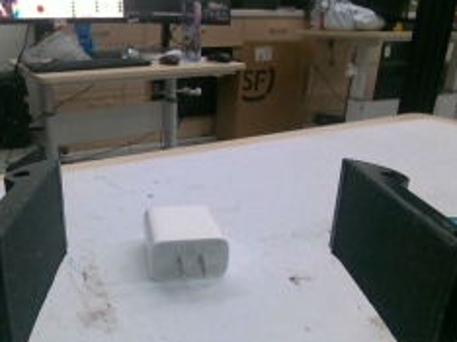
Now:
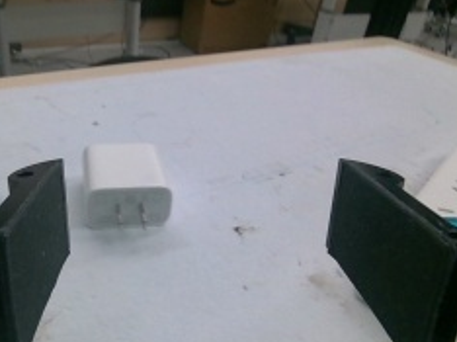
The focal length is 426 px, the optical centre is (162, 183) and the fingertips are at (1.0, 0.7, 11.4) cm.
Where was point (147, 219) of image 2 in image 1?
[207, 270]
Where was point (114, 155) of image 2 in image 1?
[171, 214]
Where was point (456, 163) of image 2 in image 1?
out of view
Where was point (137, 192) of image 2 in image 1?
[196, 244]
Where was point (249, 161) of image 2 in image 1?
[297, 221]
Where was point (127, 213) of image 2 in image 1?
[188, 264]
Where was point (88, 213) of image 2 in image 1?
[153, 268]
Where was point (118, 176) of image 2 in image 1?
[177, 231]
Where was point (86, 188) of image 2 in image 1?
[149, 244]
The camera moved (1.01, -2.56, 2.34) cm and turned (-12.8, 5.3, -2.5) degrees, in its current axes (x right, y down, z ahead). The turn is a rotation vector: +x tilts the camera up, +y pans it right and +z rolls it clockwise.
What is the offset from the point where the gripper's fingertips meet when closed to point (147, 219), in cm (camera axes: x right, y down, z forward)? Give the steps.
In image 1: (207, 270)
Lens distortion: small
Without the rotation = (207, 270) rotated by (12.8, -5.3, 2.5) degrees = (165, 174)
Parallax in y = 174 - 219 = -45 px
Pixels from centre = 174 - 183 = -9 px
Depth = (focal length * move down - pixels from centre * move ahead) / parallax = (426 * (-2.56) - (-9) * 2.34) / (-45) = (-1090.56 - (-21.06)) / (-45) = -1069.5 / (-45) = 23.8 cm
Right of the camera = (x - centre x) * depth / focal length = (147 - 162) * 23.8 / 426 = -0.8 cm
Down from the camera = (y - centre y) * depth / focal length = (219 - 183) * 23.8 / 426 = 2.0 cm
From the fingertips = (right, down, depth) - fingertips = (-0.8, 2.0, 23.8) - (1.0, 0.7, 11.4) = (-1.8, 1.3, 12.4) cm
Between the fingers? no
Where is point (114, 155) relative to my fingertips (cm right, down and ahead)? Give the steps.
In image 1: (171, 214)
Lens distortion: small
Without the rotation = (171, 214) rotated by (12.8, -5.3, 2.5) degrees = (132, 118)
Parallax in y = 118 - 155 = -37 px
Pixels from centre = 118 - 183 = -65 px
Depth = (focal length * move down - pixels from centre * move ahead) / parallax = (426 * (-2.56) - (-65) * 2.34) / (-37) = (-1090.56 - (-152.1)) / (-37) = -938.46 / (-37) = 25.4 cm
Right of the camera = (x - centre x) * depth / focal length = (114 - 162) * 25.4 / 426 = -2.9 cm
Down from the camera = (y - centre y) * depth / focal length = (155 - 183) * 25.4 / 426 = -1.7 cm
From the fingertips = (right, down, depth) - fingertips = (-2.9, -1.7, 25.4) - (1.0, 0.7, 11.4) = (-3.9, -2.4, 14.0) cm
Between the fingers? no
